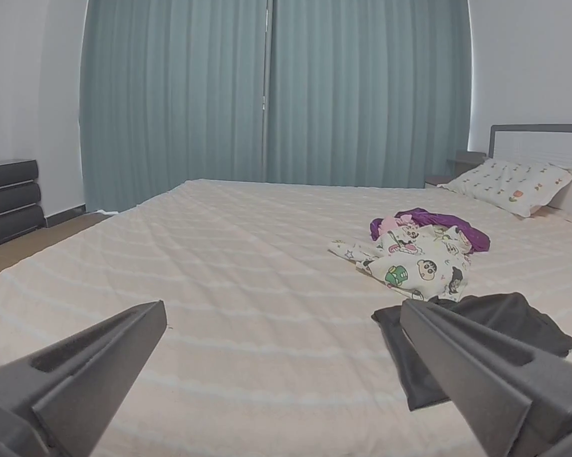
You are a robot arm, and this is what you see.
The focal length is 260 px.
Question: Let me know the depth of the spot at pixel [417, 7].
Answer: 1.393 m.

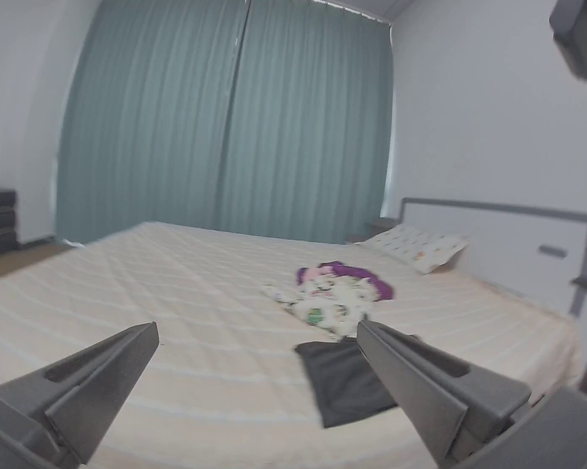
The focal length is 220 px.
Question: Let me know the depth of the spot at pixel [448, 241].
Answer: 1.238 m.

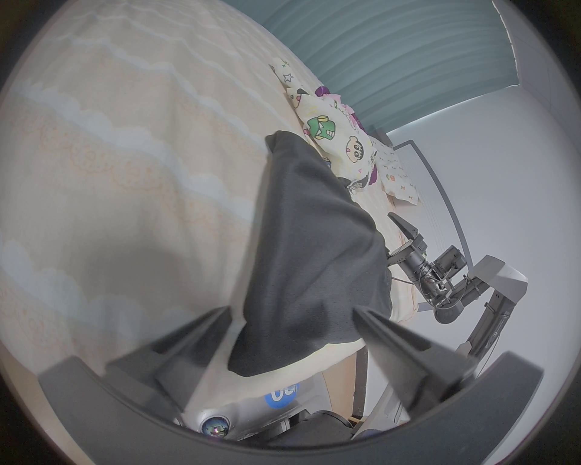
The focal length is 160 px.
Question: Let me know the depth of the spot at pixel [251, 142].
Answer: 0.126 m.

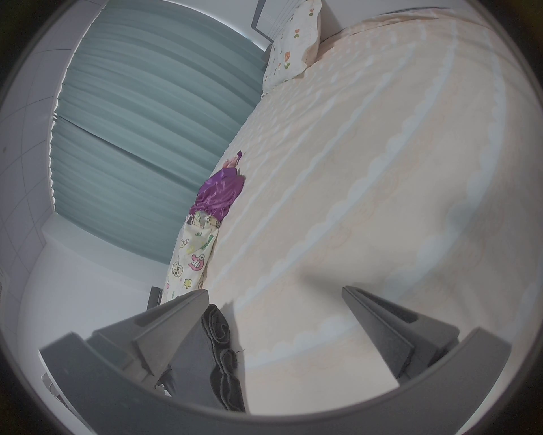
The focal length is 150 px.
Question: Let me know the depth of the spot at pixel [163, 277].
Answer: 2.069 m.

